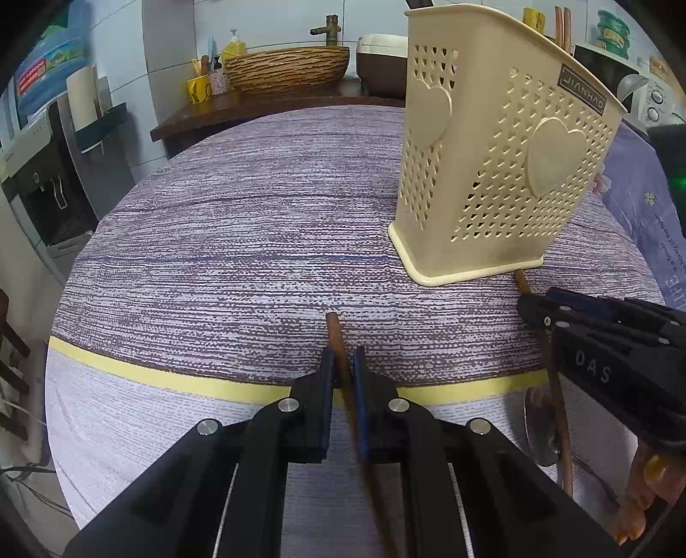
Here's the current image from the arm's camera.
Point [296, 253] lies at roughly 17 centimetres from the camera.
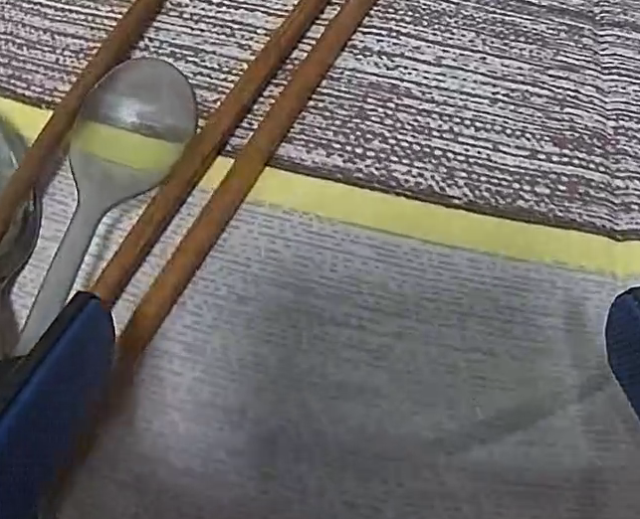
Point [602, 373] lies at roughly 13 centimetres from the camera.
